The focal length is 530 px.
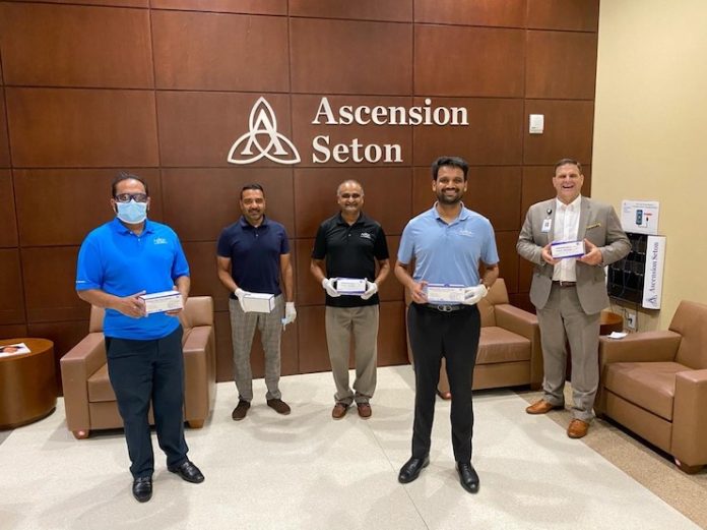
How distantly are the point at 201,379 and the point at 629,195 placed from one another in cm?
380

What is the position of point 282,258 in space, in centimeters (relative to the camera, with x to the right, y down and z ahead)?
(-52, -5, 396)

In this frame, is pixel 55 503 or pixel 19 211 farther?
pixel 19 211

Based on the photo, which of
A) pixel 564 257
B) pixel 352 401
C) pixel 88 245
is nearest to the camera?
pixel 88 245

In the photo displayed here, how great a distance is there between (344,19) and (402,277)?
2.62 meters

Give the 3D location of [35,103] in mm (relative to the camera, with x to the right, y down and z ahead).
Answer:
(-2422, -1229, 4062)

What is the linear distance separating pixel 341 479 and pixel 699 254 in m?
3.03

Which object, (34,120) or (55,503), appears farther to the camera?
(34,120)

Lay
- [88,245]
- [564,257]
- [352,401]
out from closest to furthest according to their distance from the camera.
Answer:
[88,245] → [564,257] → [352,401]

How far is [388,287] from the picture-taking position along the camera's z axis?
4.84 meters

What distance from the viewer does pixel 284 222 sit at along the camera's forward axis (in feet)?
15.0

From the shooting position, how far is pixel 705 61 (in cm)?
379

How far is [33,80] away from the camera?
159 inches

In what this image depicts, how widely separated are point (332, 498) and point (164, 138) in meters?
3.02

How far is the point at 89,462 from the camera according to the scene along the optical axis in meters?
3.28

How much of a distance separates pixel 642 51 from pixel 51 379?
5.34 meters

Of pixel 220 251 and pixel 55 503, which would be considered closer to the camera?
pixel 55 503

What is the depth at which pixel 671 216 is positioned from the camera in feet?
13.6

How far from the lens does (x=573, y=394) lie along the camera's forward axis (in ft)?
12.0

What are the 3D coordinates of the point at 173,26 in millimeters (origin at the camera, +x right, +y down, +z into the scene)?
(-1412, -1862, 4184)

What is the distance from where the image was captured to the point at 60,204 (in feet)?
13.8

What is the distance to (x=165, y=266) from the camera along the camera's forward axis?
9.20 feet

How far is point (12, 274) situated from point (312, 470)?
289cm
